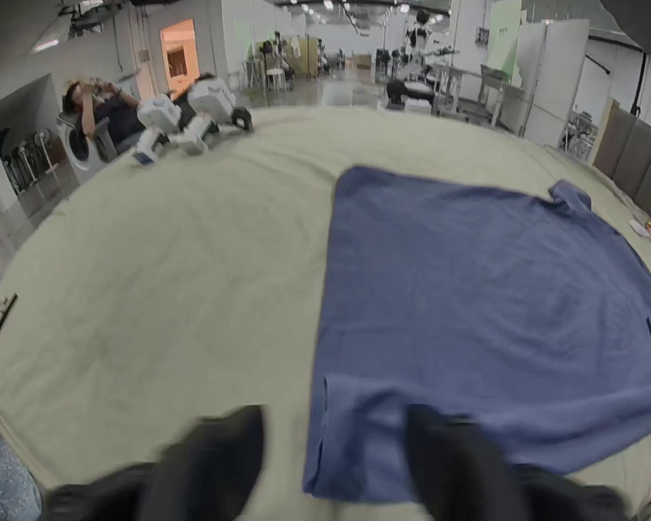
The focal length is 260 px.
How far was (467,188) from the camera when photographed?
0.401 meters

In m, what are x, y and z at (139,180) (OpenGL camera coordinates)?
(-0.435, 0.200, -0.505)

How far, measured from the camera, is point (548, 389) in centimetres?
15.6

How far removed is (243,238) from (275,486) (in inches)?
10.19

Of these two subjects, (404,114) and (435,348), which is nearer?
(435,348)

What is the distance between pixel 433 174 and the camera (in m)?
0.441

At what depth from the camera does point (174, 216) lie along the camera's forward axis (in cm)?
36.0

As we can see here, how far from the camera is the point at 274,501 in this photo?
0.118m

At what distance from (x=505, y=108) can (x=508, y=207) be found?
4.192 m

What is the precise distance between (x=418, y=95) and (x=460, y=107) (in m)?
1.047

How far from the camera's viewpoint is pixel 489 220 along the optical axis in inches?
13.25

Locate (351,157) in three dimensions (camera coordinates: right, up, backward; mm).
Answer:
(50, 203, -489)

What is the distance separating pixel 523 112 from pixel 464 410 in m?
4.006

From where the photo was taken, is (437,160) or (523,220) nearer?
(523,220)

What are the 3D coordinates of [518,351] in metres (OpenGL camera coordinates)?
(0.178, -0.079, -0.187)

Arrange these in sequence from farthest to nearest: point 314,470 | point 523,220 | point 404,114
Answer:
point 404,114 > point 523,220 > point 314,470

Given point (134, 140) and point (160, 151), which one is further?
point (134, 140)

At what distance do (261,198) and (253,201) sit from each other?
14 millimetres

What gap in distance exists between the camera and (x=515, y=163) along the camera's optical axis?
55.5 centimetres

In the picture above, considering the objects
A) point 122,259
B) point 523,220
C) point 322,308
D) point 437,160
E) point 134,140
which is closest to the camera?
point 322,308

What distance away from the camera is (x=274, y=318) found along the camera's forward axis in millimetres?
223

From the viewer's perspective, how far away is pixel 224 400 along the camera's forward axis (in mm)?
169

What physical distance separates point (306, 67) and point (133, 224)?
23.805 feet
